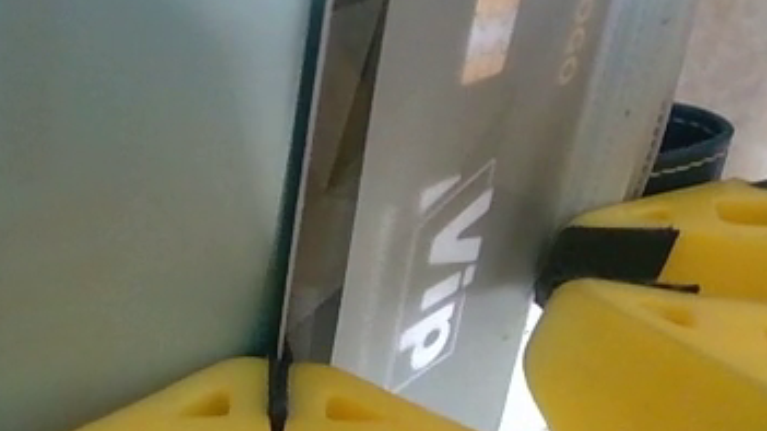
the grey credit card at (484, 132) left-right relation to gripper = Right.
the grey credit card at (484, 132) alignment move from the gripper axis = Right 2.4cm and up 2.4cm.
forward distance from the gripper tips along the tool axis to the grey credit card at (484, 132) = 2.0cm.
